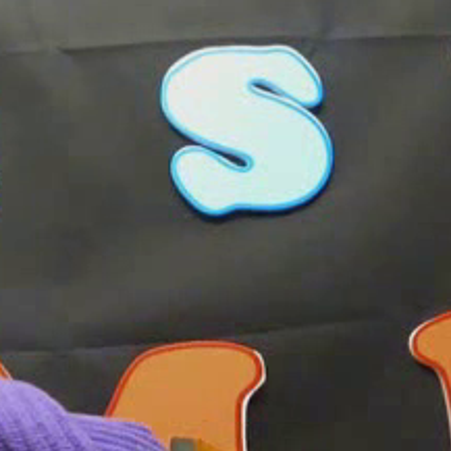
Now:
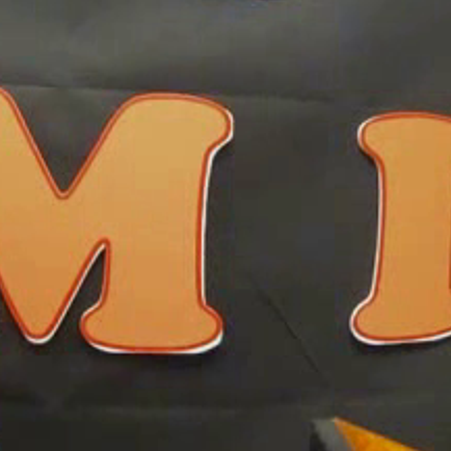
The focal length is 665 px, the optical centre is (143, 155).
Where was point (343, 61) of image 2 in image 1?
[376, 266]
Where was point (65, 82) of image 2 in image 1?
[63, 343]
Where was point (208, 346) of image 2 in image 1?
out of view
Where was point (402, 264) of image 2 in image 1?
out of view
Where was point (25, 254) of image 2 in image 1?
out of view
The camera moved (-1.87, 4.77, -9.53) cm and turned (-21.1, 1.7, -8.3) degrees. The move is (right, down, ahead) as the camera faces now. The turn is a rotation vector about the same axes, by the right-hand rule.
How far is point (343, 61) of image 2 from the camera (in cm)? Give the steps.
In image 1: (376, 266)
Lens distortion: too large to triangulate
Depth ≈ 76.8 cm
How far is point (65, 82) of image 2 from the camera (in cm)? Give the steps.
In image 1: (63, 343)
Lens distortion: too large to triangulate
Depth ≈ 73.1 cm
